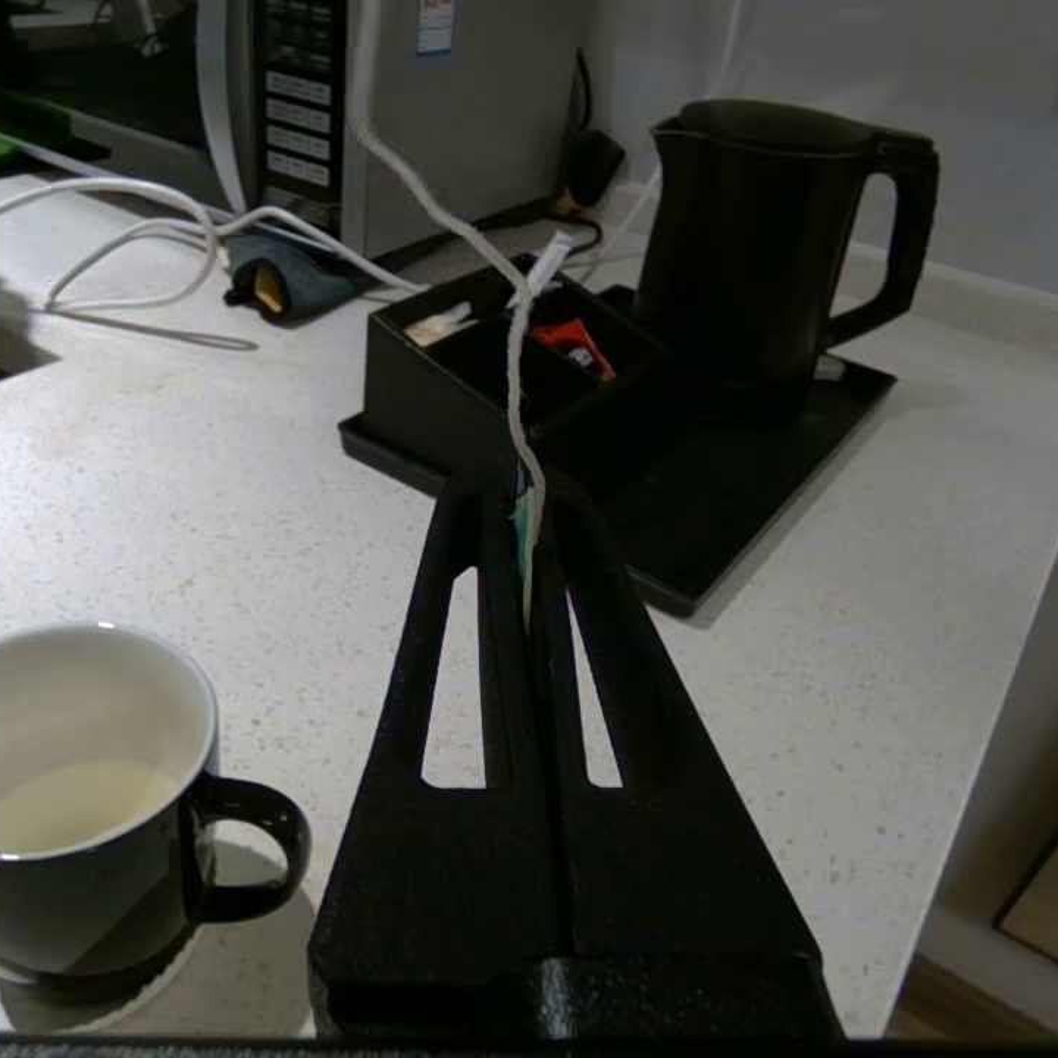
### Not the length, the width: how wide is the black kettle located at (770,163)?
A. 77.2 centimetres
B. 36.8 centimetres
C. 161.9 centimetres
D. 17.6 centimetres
D

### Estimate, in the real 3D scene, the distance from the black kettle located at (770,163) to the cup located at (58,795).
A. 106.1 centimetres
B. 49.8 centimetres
B

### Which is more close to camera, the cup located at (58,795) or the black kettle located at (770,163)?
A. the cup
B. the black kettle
A

